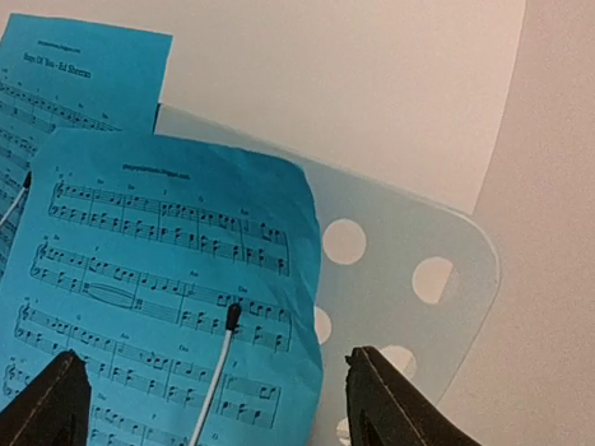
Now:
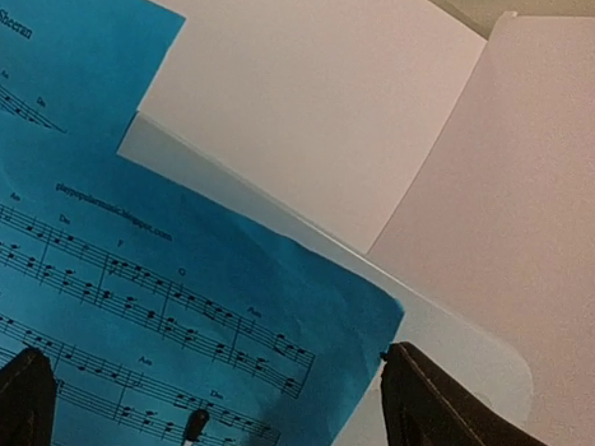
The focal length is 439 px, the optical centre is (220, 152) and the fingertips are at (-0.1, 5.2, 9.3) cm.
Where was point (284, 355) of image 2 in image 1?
[270, 240]
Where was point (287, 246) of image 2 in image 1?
[238, 153]
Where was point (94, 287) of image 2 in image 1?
[156, 228]
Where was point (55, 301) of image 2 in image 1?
[132, 244]
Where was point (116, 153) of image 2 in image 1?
[153, 133]
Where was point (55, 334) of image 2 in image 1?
[134, 267]
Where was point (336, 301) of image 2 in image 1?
[275, 181]
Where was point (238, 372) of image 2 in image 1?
[251, 266]
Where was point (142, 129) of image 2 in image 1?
[165, 114]
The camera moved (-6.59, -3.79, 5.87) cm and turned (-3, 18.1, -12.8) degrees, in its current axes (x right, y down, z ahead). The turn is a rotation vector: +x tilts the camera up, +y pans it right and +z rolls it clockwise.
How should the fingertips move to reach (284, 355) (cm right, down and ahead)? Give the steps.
Match in image 1: (270, 240)
Lens distortion: large, but it mostly cancels out here
With the camera's turn undone = (270, 240) rotated by (3, -18.1, 12.8) degrees = (113, 211)
Parallax in x = 113 - 284 = -171 px
Pixels from centre = 113 - 220 = -107 px
Depth = (focal length · move right - pixels from centre · move ahead) / parallax = (439 · (-6.59) - (-107) · 5.87) / (-171) = (-2893.01 - (-628.09)) / (-171) = -2264.92 / (-171) = 13.2 cm
Right of the camera ≈ 2.1 cm
Down from the camera ≈ 6.6 cm
From the fingertips = (right, down, depth) - fingertips = (2.1, 6.6, 13.2) - (-0.1, 5.2, 9.3) = (2.2, 1.4, 3.9) cm
Between the fingers? no
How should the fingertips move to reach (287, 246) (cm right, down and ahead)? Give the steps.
Match in image 1: (238, 153)
Lens distortion: small
With the camera's turn undone = (238, 153) rotated by (3, -18.1, 12.8) degrees = (99, 118)
Parallax in x = 99 - 287 = -188 px
Pixels from centre = 99 - 220 = -121 px
Depth = (focal length · move right - pixels from centre · move ahead) / parallax = (439 · (-6.59) - (-121) · 5.87) / (-188) = (-2893.01 - (-710.27)) / (-188) = -2182.74 / (-188) = 11.6 cm
Right of the camera = (x - centre x) · depth / focal length = (287 - 220) · 11.6 / 439 = 1.8 cm
Down from the camera = (y - centre y) · depth / focal length = (246 - 152) · 11.6 / 439 = 2.5 cm
From the fingertips = (right, down, depth) - fingertips = (1.8, 2.5, 11.6) - (-0.1, 5.2, 9.3) = (1.9, -2.7, 2.3) cm
Between the fingers? no
